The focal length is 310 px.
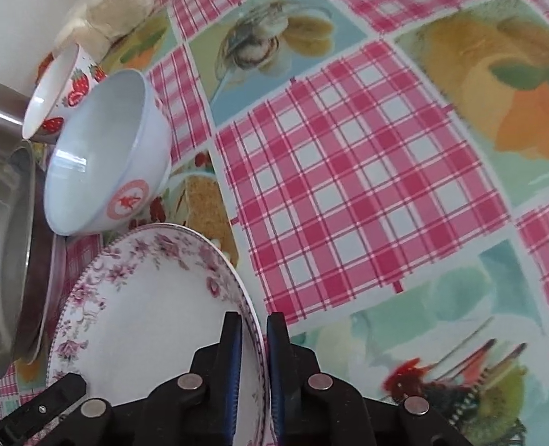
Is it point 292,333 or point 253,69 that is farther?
point 253,69

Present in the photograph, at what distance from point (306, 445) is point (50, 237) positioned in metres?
0.227

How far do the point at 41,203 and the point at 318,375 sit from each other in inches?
8.63

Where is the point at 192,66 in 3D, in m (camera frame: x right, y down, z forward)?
(-0.064, -0.128, 0.226)

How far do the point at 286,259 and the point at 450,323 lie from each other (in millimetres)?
83

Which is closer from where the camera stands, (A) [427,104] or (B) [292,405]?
(B) [292,405]

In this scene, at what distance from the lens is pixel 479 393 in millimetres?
97

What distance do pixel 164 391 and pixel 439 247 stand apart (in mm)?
117

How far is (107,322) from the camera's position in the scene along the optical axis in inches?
6.71

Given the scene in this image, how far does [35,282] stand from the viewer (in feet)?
0.578

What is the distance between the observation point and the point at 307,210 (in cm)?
15.3

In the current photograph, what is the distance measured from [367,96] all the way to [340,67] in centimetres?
2.7

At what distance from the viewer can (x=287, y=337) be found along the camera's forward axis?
0.096m

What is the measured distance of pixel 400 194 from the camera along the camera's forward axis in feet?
0.441

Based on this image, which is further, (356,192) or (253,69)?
(253,69)

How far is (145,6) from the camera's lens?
28.5cm

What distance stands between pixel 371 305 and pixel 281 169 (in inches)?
3.27

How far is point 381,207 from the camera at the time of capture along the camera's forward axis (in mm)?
137

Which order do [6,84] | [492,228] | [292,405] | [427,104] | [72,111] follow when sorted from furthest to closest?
[6,84] > [72,111] > [427,104] > [492,228] > [292,405]

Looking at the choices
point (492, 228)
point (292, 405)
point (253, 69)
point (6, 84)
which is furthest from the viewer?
point (6, 84)

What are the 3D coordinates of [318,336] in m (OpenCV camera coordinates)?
(0.021, 0.051, 0.135)

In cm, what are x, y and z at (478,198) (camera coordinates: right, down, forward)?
(9.1, -1.2, 11.8)

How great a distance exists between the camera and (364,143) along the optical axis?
0.149 meters
